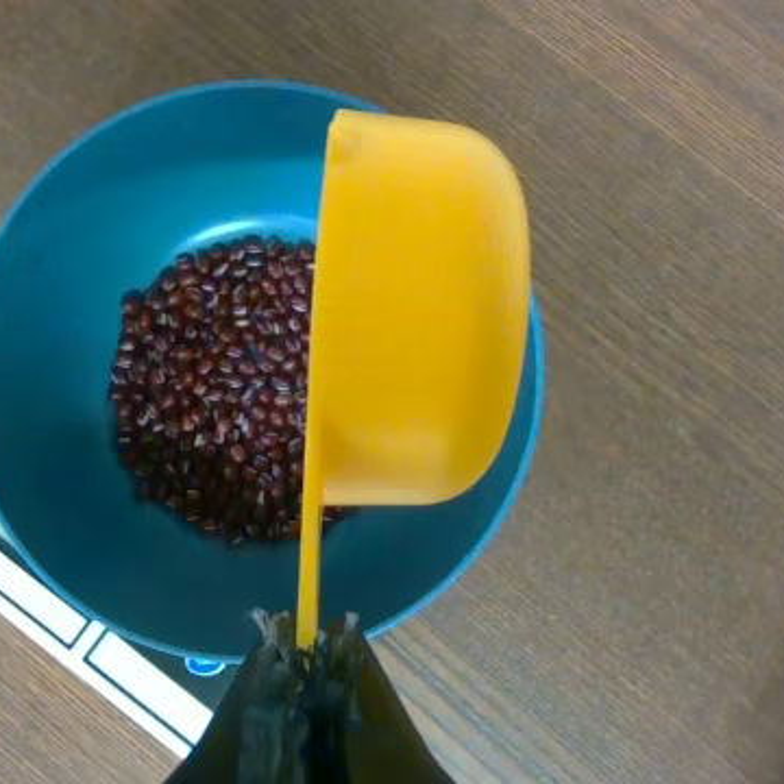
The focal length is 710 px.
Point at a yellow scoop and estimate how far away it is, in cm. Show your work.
Position in the image: (419, 308)
Endpoints: (310, 378), (516, 391)
Size in the image = √((516 - 310)² + (391 - 378)²) = 206 px
Actual size ≈ 3.1 cm
Distance = focal length × actual size / size in the image = 710 × 3.1 / 206 = 10.7 cm
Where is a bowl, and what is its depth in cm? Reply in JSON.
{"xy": [46, 327], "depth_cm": 23.5}
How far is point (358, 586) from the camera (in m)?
0.22
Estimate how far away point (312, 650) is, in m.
0.08
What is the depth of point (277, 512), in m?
0.26
